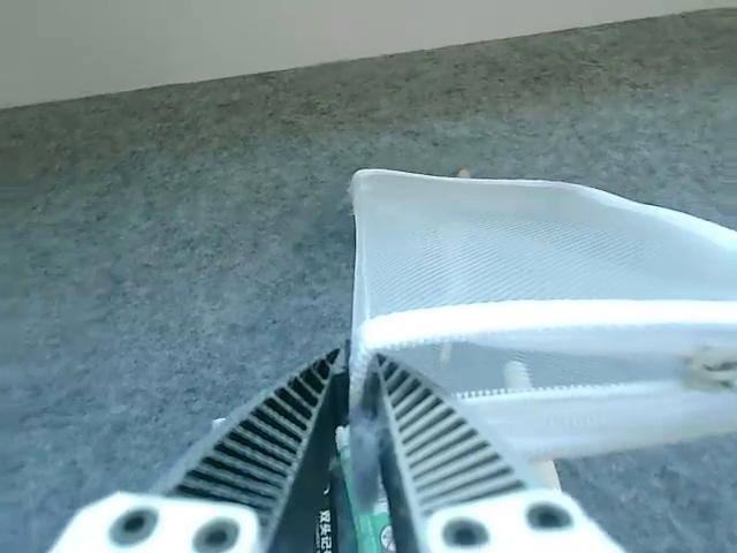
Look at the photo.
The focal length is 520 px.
<question>In this photo, does the surface at x=503, y=133 lie less than 170 mm from the point the shot was taken from? Yes or no?</question>
<answer>no</answer>
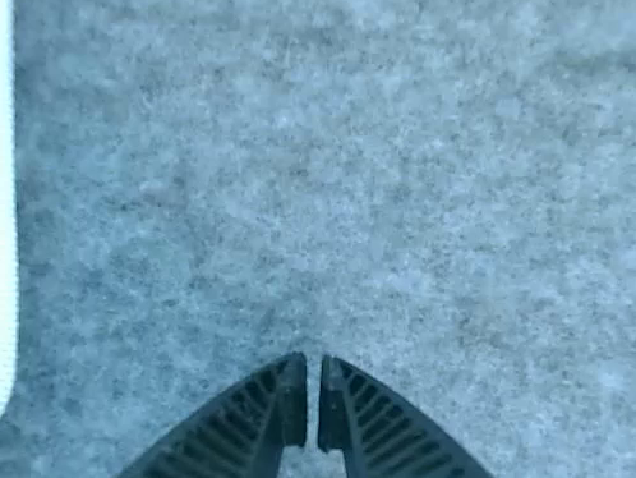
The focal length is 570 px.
<question>In this photo, does the surface at x=12, y=387 lie less than 300 mm from the point the shot was taken from? Yes or no?</question>
<answer>yes</answer>
